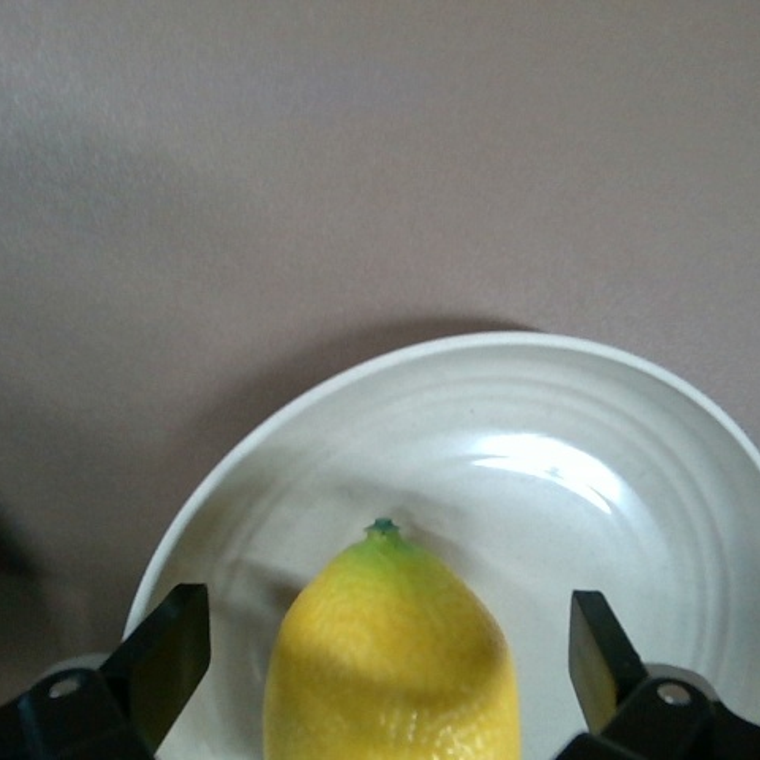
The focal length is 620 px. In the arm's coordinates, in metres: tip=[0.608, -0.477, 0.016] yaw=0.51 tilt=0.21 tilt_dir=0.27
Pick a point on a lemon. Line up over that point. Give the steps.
Lemon: at (390, 649)
Where the gripper would land: (390, 618)
Error right in the image ≈ -0.004 m
Error up in the image ≈ 0.011 m, ignoring height (the point only appears below the landing spot because of the viewpoint)
Image right, in the arm's axes = (cos(yaw), sin(yaw)) = (cos(0.51), sin(0.51)) = (0.873, 0.488)
Image up, in the arm's axes = (-sin(yaw), cos(yaw)) = (-0.488, 0.873)
Move = error right · image right + error up · image up = -0.004 · (0.873, 0.488) + 0.011 · (-0.488, 0.873) = (-0.009, 0.008) m
Goal = tip + move = (0.608, -0.477) + (-0.009, 0.008) = (0.599, -0.469) m
Length of the move = √((-0.009)² + 0.008²) = 0.012 m
Lined up before the move (within 0.02 m)? 0.012 < 0.02, so yes
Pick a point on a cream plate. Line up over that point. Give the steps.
Cream plate: at (678, 474)
Where the gripper would land: (390, 618)
Error right in the image ≈ 0.087 m
Error up in the image ≈ 0.031 m
Image right, in the arm's axes = (cos(yaw), sin(yaw)) = (cos(0.51), sin(0.51)) = (0.873, 0.488)
Image up, in the arm's axes = (-sin(yaw), cos(yaw)) = (-0.488, 0.873)
Move = error right · image right + error up · image up = 0.087 · (0.873, 0.488) + 0.031 · (-0.488, 0.873) = (0.061, 0.070) m
Goal = tip + move = (0.608, -0.477) + (0.061, 0.070) = (0.669, -0.407) m
Length of the move = √(0.061² + 0.070²) = 0.093 m
Lined up before the move (within 0.02 m)? 0.093 ≥ 0.02, so no
